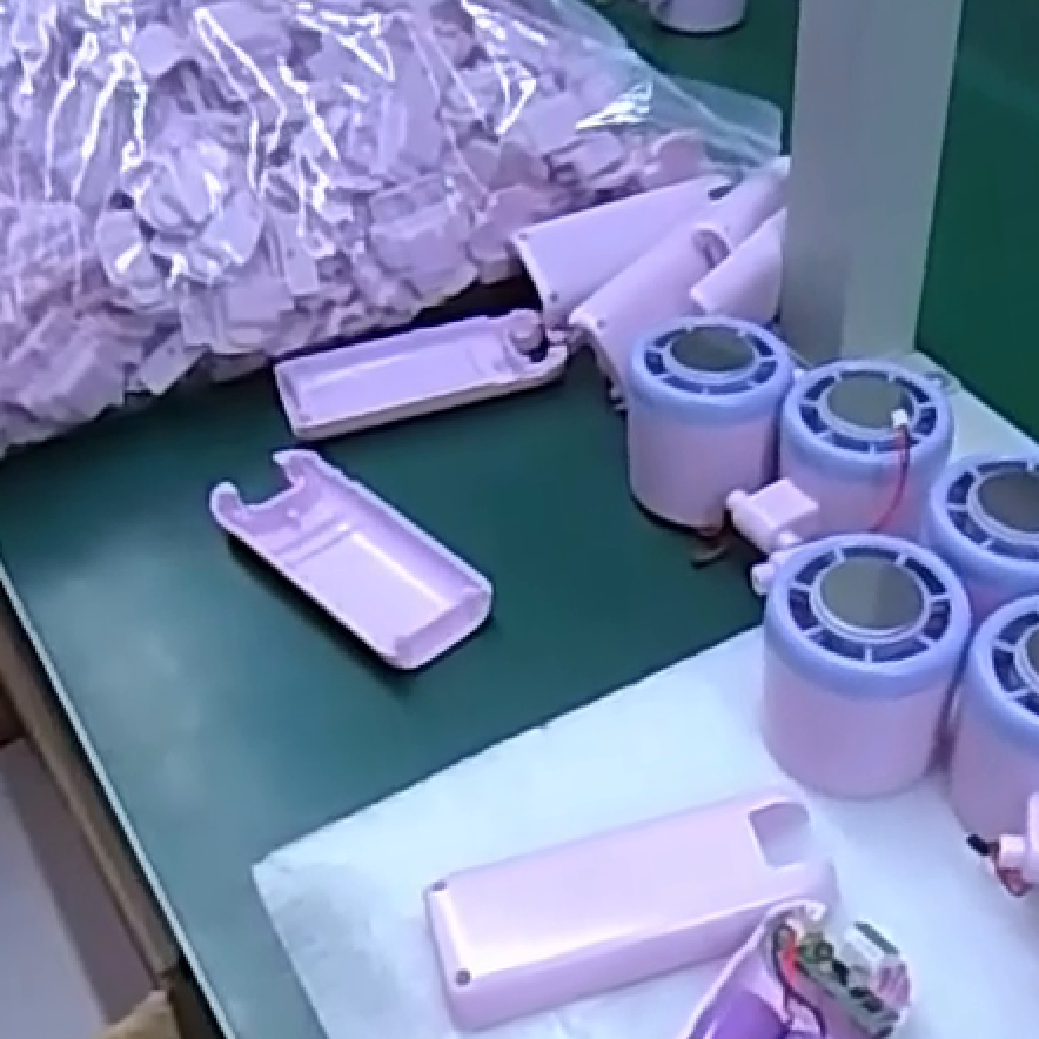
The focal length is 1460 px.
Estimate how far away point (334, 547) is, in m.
0.486
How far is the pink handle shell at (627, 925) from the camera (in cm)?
38.6
